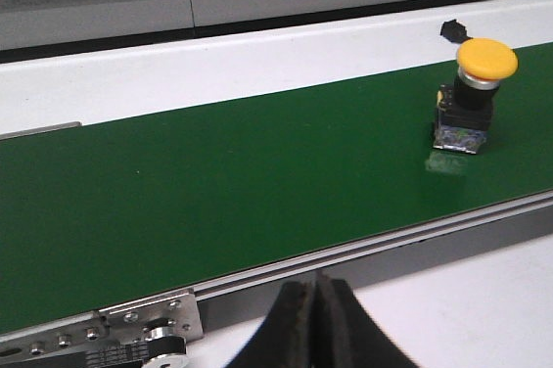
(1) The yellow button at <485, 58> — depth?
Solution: 30.1 cm
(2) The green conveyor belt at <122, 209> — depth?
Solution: 30.9 cm
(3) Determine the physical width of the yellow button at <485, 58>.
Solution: 3.6 cm
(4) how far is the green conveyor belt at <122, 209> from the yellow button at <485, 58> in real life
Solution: 24.8 cm
